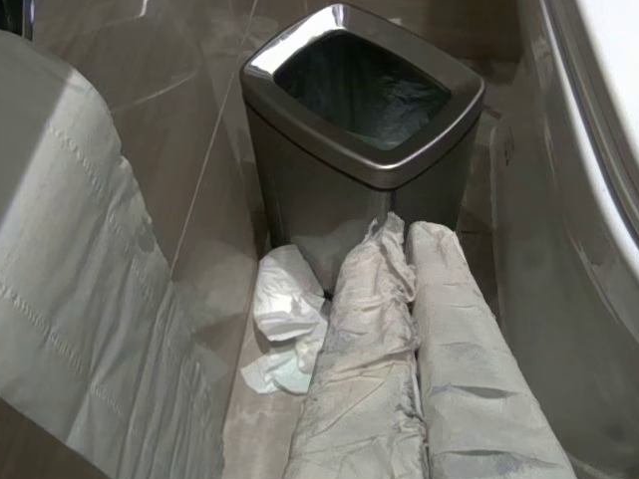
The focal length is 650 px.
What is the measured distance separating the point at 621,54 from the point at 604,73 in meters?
0.019

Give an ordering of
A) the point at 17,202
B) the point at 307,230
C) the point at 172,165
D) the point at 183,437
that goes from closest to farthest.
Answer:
the point at 17,202 < the point at 183,437 < the point at 172,165 < the point at 307,230

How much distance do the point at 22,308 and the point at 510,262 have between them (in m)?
0.716

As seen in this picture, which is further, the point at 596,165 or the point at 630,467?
the point at 630,467

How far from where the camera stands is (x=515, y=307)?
0.789 m

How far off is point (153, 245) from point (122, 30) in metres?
0.209

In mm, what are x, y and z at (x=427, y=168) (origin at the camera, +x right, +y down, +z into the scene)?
(108, -70, 652)

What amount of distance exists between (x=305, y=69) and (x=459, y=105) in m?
0.179

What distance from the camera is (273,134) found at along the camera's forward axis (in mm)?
687

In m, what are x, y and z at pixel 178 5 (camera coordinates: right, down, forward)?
(-0.112, -0.187, 0.537)

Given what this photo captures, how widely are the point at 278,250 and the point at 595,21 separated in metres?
0.492

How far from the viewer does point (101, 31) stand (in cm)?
41.1

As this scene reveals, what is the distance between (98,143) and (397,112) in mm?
549

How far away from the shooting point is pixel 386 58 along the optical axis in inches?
28.38

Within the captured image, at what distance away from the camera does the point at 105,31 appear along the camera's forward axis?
416 mm

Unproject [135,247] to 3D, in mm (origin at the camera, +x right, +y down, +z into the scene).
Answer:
(-76, 4, 272)

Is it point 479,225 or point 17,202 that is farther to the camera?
point 479,225

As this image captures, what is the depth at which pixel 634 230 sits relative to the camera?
40.1 centimetres

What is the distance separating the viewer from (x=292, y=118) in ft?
2.127

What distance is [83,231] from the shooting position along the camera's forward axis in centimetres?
22.5

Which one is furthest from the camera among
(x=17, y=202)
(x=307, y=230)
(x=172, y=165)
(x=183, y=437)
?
(x=307, y=230)

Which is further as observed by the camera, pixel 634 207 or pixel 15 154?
pixel 634 207

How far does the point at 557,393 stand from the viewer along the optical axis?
2.236 feet
